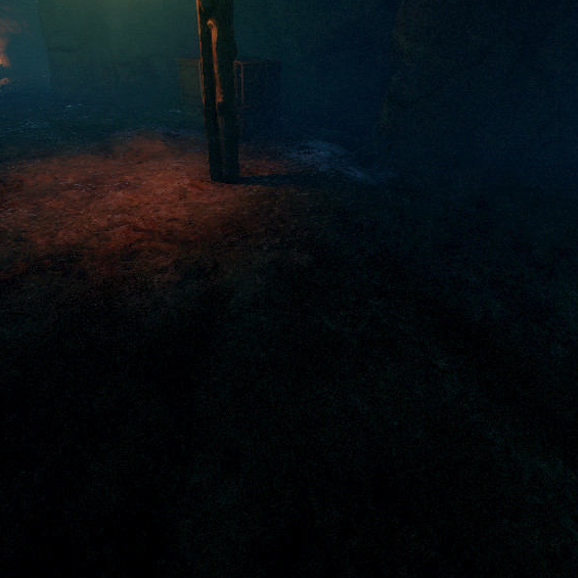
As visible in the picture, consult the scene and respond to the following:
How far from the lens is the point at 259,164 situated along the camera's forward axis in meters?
6.96

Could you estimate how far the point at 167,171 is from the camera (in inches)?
245

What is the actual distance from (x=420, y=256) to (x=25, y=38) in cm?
2350

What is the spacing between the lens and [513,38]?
21.3 ft

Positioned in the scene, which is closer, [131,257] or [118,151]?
[131,257]

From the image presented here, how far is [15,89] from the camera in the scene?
1345 cm

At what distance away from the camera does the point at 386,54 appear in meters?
8.52

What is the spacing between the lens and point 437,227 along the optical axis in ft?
16.9

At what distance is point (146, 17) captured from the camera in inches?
417

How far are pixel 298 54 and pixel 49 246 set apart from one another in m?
10.1

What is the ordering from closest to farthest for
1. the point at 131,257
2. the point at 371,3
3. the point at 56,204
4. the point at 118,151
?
the point at 131,257
the point at 56,204
the point at 118,151
the point at 371,3

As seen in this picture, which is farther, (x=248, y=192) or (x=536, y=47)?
(x=536, y=47)

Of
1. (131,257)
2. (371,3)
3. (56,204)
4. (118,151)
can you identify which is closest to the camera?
(131,257)

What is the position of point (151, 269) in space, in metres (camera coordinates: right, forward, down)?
(-1.67, 3.89, -0.25)

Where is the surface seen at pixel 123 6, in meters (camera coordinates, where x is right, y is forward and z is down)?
(-5.48, 10.12, -9.35)

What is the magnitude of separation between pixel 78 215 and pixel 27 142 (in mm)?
4366

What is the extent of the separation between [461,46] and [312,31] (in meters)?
4.98

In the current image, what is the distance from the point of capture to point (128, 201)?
5165 millimetres

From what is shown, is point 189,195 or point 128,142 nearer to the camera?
point 189,195

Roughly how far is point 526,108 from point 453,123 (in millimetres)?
2094

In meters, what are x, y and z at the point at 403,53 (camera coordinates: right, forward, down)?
(2.30, 6.50, -4.78)

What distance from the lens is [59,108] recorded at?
10.3 meters

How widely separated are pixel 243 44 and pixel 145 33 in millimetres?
3404
